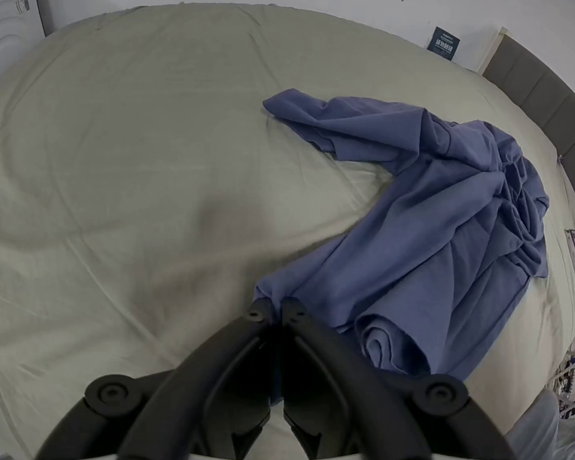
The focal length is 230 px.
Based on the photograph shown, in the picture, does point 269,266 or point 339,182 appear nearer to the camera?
point 269,266

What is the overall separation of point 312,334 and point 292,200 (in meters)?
0.108

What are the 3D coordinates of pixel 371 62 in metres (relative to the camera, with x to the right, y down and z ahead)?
(0.169, -0.317, 0.343)

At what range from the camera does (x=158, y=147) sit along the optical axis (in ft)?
0.548

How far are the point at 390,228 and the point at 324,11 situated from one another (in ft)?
3.194

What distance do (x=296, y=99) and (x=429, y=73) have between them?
0.484m

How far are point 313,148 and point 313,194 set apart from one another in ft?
0.164

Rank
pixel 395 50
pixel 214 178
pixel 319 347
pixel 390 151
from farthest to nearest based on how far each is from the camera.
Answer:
pixel 395 50 > pixel 390 151 > pixel 214 178 > pixel 319 347

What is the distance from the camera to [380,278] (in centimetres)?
14.8

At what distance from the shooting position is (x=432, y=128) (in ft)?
0.581

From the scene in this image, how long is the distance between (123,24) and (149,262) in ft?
2.145

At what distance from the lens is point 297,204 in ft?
0.552

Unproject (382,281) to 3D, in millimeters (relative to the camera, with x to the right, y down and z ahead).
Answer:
(65, 36, 148)

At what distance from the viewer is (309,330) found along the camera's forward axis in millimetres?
82

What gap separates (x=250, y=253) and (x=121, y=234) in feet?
0.305

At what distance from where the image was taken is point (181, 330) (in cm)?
12.0

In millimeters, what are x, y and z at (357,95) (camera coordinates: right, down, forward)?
(95, -173, 258)

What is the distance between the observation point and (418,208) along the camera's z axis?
168 millimetres

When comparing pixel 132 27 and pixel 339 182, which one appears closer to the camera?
pixel 339 182

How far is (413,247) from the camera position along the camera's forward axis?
156 mm

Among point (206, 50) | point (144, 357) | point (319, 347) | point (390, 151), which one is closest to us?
point (319, 347)

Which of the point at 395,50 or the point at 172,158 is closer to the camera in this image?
the point at 172,158

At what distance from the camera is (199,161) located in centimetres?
16.8
